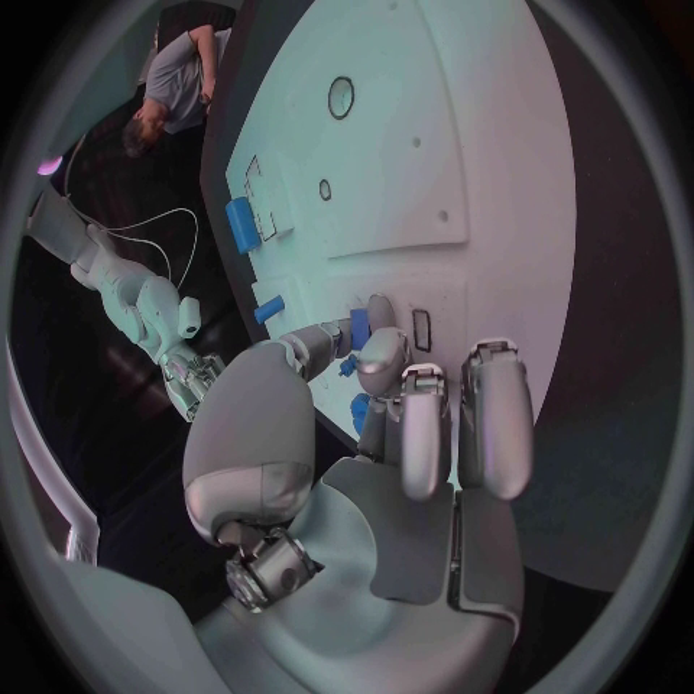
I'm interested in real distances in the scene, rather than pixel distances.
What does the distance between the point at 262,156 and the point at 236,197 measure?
0.162 meters

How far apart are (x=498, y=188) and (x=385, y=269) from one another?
8.1 centimetres

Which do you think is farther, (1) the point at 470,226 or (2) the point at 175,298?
(2) the point at 175,298

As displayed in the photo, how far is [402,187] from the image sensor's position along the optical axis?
8.8 centimetres

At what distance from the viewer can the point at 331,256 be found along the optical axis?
0.502 ft

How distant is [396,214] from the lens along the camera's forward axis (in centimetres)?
9.8

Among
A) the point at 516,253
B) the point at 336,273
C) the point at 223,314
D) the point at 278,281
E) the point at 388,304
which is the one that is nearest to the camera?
the point at 516,253

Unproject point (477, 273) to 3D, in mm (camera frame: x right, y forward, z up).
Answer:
(65, 85, 30)

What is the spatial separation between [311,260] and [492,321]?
0.165m

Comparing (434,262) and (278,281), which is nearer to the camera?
(434,262)

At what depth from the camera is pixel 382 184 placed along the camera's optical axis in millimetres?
95

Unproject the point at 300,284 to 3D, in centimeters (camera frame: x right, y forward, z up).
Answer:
(-5.9, 22.8, 6.1)

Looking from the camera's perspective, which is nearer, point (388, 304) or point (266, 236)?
point (388, 304)

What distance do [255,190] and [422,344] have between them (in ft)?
0.709

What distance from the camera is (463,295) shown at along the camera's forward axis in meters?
0.094

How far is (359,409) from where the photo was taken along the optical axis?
21.8 cm

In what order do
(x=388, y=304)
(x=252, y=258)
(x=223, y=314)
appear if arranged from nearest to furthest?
(x=388, y=304)
(x=252, y=258)
(x=223, y=314)

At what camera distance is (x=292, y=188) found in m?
0.162

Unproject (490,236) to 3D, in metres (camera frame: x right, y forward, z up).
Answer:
(0.066, 0.072, 0.042)

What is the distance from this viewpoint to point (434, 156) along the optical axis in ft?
0.231

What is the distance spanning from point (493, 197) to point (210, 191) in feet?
2.118

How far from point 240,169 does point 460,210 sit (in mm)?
300

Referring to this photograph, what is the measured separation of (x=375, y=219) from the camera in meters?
0.110
